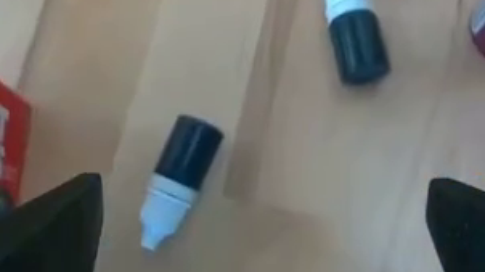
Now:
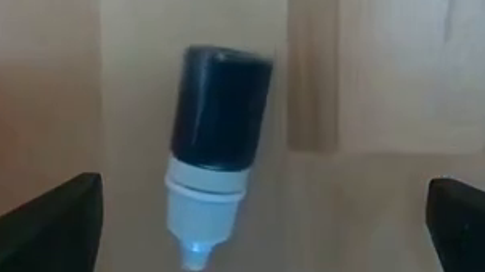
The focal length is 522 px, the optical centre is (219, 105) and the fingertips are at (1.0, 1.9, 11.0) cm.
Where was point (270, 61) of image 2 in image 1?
[223, 133]
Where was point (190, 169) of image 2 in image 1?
[164, 181]
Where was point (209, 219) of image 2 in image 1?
[167, 213]
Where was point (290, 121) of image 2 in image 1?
[227, 179]
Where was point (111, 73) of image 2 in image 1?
[131, 126]
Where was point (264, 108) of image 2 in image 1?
[214, 159]
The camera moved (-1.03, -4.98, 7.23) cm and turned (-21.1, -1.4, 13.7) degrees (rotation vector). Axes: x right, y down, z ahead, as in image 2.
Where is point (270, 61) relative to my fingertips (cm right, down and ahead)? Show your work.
Match in image 1: (223, 133)
Lens distortion: small
Corrected for the turn = (223, 133) rotated by (21.1, 1.4, -13.7) degrees = (219, -66)
Parallax in y = -66 − 61 = -127 px
Pixels from centre = -66 − 105 = -171 px
Depth = (focal length × move down − pixels from centre × move ahead) / parallax = (522 × (-4.98) − (-171) × 7.23) / (-127) = (-2599.56 − (-1236.33)) / (-127) = -1363.23 / (-127) = 10.7 cm
Right of the camera = (x − centre x) × depth / focal length = (270 − 219) × 10.7 / 522 = 1.0 cm
Down from the camera = (y − centre y) × depth / focal length = (61 − 105) × 10.7 / 522 = -0.9 cm
Offset = (right, down, depth) − fingertips = (1.0, -0.9, 10.7) − (1.0, 1.9, 11.0) = (0.0, -2.8, -0.3) cm
Would the fingertips close on that exact spot? no
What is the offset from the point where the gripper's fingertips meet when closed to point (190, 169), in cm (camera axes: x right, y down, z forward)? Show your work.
Match in image 1: (164, 181)
Lens distortion: small
Corrected for the turn = (164, 181) rotated by (21.1, 1.4, -13.7) degrees = (173, -2)
Parallax in y = -2 − 169 = -171 px
Pixels from centre = -2 − 105 = -107 px
Depth = (focal length × move down − pixels from centre × move ahead) / parallax = (522 × (-4.98) − (-107) × 7.23) / (-171) = (-2599.56 − (-773.61)) / (-171) = -1825.95 / (-171) = 10.7 cm
Right of the camera = (x − centre x) × depth / focal length = (190 − 219) × 10.7 / 522 = -0.6 cm
Down from the camera = (y − centre y) × depth / focal length = (169 − 105) × 10.7 / 522 = 1.3 cm
Offset = (right, down, depth) − fingertips = (-0.6, 1.3, 10.7) − (1.0, 1.9, 11.0) = (-1.6, -0.6, -0.3) cm
Would the fingertips close on that exact spot? yes
